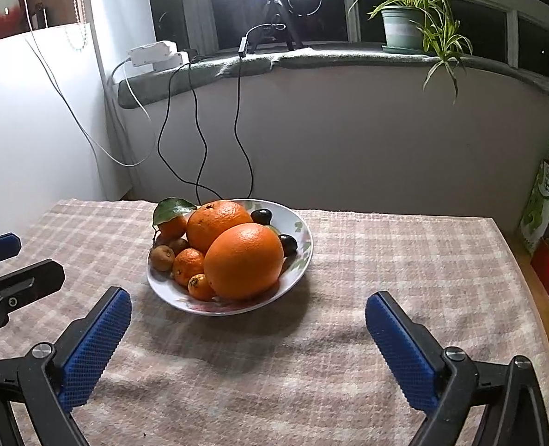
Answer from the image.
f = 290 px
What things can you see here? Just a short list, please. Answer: Fruit, a plate, a tablecloth, cables, a potted plant and gripper fingers
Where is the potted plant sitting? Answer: On the window ledge
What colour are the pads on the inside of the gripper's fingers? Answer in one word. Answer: Blue
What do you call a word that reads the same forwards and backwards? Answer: A word that reads the same in both directions is called a palindrome.
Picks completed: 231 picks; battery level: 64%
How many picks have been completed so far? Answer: 231 picks have been completed so far.
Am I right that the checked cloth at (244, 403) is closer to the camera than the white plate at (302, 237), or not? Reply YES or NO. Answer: YES
